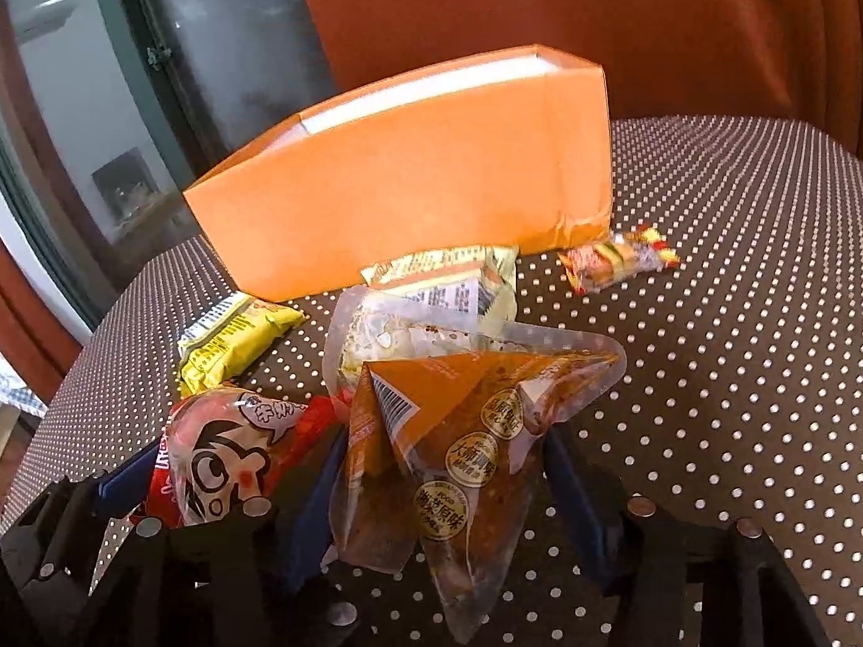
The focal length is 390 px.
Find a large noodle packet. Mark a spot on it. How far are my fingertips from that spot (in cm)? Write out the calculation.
Where the fingertips would meet: at (452, 437), depth ≈ 12.9 cm
Large noodle packet: at (443, 465), depth ≈ 9.9 cm
Forward = object depth − fingertip depth = 9.9 − 12.9 = -3.0 cm
Right of the fingertips ≈ -0.3 cm
Down from the fingertips ≈ -0.1 cm
Total distance = √(forward² + right² + down²) = √((-3.0)² + (-0.3)² + (-0.1)²) = 3.0 cm
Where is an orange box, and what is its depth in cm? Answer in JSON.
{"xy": [484, 148], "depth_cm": 20.3}
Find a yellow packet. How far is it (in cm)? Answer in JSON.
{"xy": [229, 336], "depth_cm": 23.6}
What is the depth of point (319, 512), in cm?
8.4
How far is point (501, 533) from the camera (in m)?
0.100
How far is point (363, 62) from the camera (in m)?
0.372
